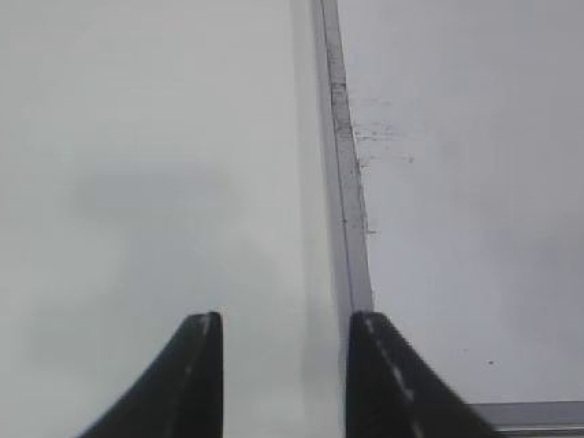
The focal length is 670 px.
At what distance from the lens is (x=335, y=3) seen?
1.605ft

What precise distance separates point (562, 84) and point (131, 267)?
0.29 meters

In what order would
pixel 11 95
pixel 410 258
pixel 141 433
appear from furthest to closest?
pixel 11 95
pixel 410 258
pixel 141 433

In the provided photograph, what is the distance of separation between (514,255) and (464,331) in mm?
55

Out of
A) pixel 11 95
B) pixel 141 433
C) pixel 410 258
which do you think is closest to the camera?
pixel 141 433

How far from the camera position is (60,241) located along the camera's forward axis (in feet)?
1.25

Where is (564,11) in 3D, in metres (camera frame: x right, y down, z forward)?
(0.192, -0.146, 0.477)

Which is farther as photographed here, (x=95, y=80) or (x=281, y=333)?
(x=95, y=80)

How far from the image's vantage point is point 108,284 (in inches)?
14.29

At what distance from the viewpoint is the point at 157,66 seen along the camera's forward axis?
0.46m

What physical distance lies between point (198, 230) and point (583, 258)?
0.679 ft

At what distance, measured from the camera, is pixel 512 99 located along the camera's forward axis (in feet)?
1.41

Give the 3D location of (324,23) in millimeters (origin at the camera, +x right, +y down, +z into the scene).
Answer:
(24, -140, 478)

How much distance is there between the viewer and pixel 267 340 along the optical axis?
34.2 cm

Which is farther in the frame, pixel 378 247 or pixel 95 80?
pixel 95 80

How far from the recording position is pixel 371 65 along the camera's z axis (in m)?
0.45

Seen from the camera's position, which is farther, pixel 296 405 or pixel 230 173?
pixel 230 173

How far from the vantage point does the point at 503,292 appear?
351 millimetres

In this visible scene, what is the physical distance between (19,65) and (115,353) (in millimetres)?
241

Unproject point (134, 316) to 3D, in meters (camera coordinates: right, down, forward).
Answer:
(-0.082, 0.051, 0.351)

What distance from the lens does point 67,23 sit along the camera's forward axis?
493 mm

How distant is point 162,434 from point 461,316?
0.927ft

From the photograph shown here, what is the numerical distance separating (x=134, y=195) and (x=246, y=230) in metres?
0.07
